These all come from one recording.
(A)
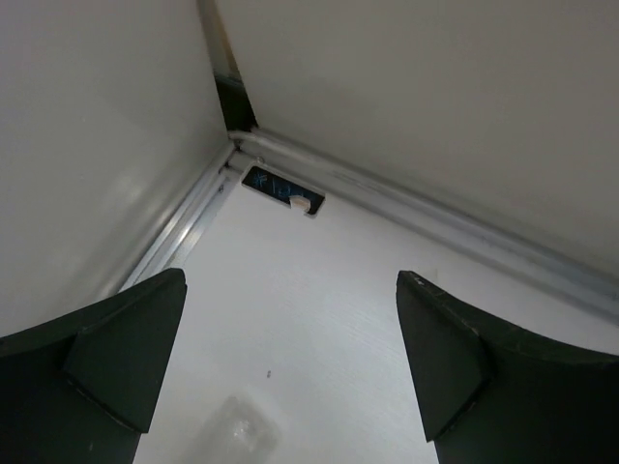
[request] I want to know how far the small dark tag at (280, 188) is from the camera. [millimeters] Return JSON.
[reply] {"estimate_mm": 492}
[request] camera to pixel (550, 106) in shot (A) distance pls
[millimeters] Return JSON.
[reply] {"estimate_mm": 290}
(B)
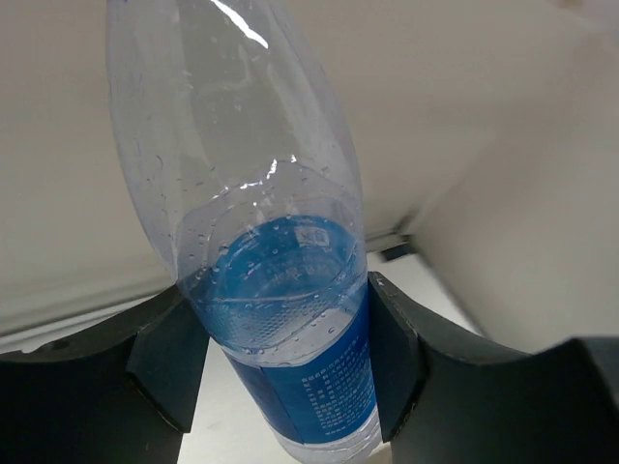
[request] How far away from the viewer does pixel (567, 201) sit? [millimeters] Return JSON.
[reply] {"estimate_mm": 716}
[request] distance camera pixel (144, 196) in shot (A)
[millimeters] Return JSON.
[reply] {"estimate_mm": 451}
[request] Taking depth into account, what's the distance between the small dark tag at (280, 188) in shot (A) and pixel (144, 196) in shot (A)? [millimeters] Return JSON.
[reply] {"estimate_mm": 165}
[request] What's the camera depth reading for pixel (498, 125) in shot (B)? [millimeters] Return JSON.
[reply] {"estimate_mm": 758}
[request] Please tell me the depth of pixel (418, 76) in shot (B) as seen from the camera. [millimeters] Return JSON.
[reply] {"estimate_mm": 505}
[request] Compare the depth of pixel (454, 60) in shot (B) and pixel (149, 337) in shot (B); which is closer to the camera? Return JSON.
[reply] {"estimate": "pixel (149, 337) in shot (B)"}
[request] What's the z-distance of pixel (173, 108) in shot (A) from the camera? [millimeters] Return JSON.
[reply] {"estimate_mm": 421}
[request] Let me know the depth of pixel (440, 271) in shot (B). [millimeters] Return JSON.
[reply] {"estimate_mm": 967}
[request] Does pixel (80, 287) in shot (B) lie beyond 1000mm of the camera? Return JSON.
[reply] {"estimate": false}
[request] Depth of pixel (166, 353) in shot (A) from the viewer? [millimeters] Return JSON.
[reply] {"estimate_mm": 131}
